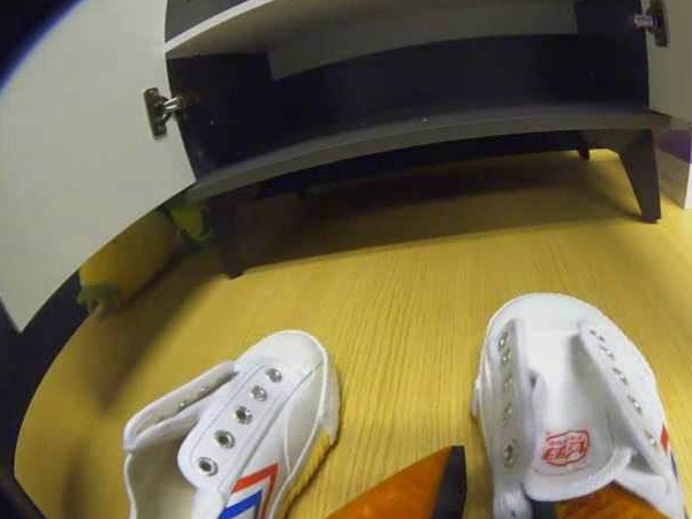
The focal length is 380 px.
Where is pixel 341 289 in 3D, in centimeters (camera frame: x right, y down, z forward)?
(-0.5, 3.1, 34.3)

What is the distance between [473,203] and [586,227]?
0.492 ft

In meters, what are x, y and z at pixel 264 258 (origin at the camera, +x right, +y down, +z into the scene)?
(-0.106, -0.003, 0.468)

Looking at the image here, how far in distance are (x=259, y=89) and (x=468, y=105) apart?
32.7 centimetres

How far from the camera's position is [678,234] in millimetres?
249

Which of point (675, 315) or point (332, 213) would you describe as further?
point (332, 213)

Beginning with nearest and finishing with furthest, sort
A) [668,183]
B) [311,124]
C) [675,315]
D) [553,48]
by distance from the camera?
[675,315] → [668,183] → [553,48] → [311,124]

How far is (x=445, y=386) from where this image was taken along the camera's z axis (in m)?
0.207

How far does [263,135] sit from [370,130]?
9.56 inches

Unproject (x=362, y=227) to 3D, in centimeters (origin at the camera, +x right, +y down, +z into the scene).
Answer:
(1.9, -4.5, 45.8)

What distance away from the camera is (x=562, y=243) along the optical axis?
0.973 ft

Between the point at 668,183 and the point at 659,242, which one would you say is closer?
the point at 659,242

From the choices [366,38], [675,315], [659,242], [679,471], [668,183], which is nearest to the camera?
[679,471]

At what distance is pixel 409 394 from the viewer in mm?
211

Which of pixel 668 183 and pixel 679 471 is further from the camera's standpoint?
pixel 668 183

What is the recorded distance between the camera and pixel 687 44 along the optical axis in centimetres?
13.3

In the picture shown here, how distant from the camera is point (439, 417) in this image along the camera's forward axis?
188 millimetres

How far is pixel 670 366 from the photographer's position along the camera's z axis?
145 millimetres

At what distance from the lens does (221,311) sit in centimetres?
39.2

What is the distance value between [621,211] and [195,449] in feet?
1.442

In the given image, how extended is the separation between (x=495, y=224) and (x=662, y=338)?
0.748ft

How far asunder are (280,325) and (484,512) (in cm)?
23.5

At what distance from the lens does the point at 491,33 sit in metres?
0.436
